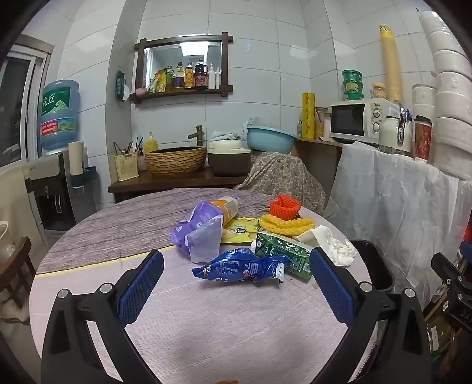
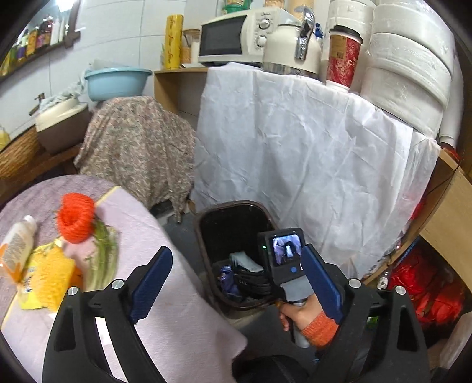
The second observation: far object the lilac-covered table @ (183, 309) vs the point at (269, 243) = The point at (269, 243)
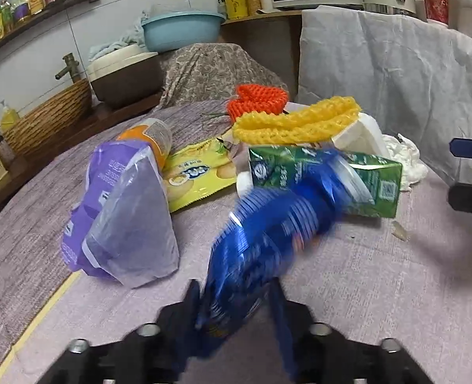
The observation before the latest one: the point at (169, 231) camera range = 1051 mm
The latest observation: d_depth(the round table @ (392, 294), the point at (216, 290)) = 41 mm
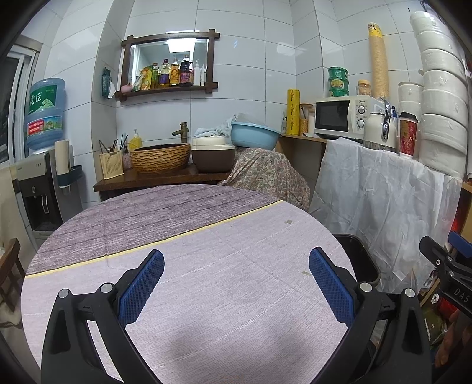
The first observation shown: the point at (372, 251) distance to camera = 560 mm
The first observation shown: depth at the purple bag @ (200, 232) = 294 mm
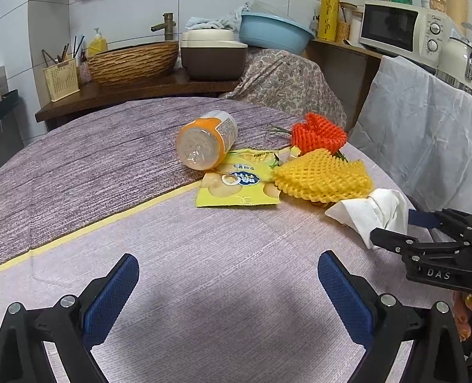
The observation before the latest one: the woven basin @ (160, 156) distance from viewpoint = 874 mm
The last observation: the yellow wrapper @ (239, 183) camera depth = 252 mm
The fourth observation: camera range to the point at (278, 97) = 1314 mm
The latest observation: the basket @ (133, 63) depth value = 611 mm
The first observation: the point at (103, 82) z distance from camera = 664 mm
